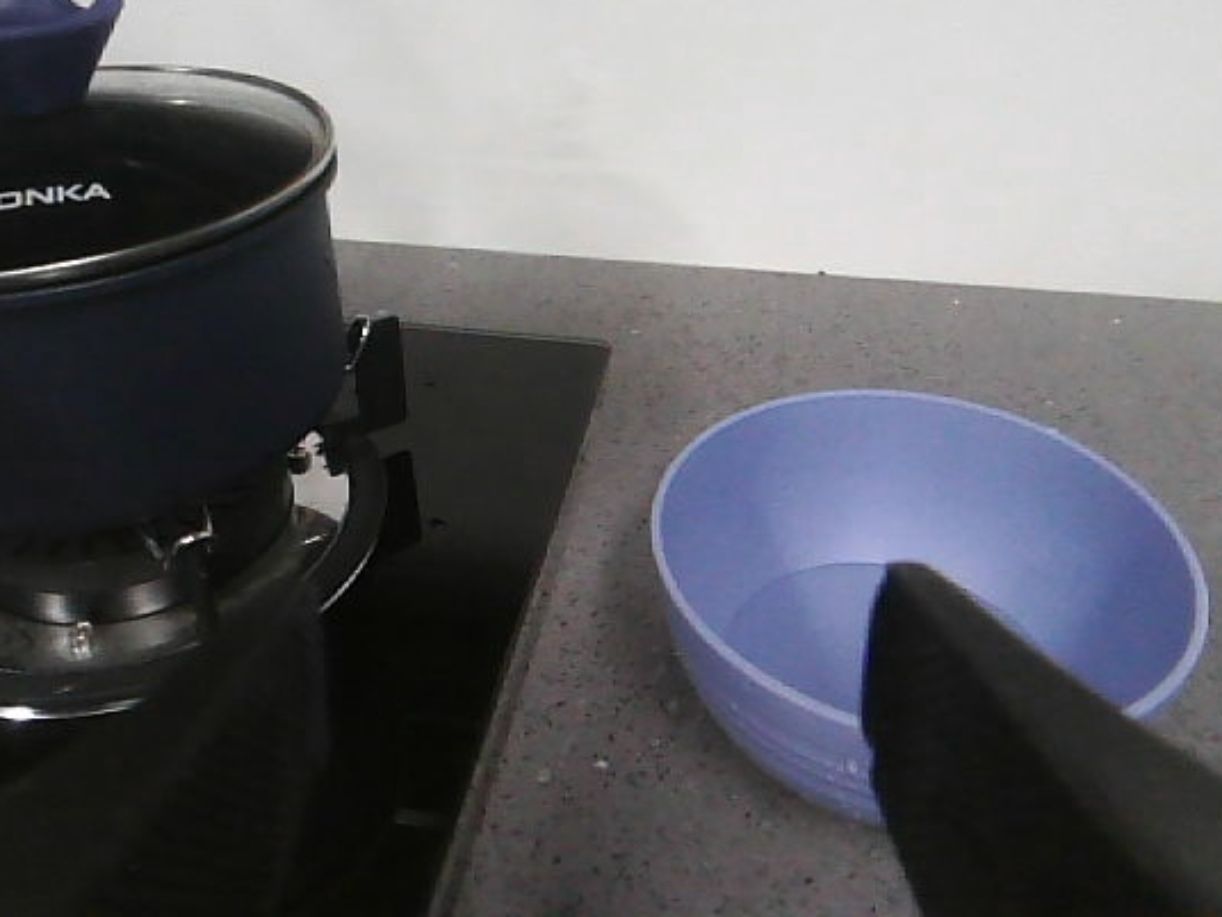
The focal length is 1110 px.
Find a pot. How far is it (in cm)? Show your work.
Position in the image: (108, 322)
Opposite edges: (107, 10), (107, 528)
Size in pixels = 528 − 10 = 518 px
True size ≈ 15.0 cm
Distance = focal length × true size / size in pixels = 1110 × 15.0 / 518 = 32.1 cm
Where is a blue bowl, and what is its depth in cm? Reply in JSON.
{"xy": [787, 507], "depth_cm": 38.0}
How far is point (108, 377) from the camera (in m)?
0.30
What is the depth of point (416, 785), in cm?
32.4
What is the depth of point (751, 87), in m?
0.57
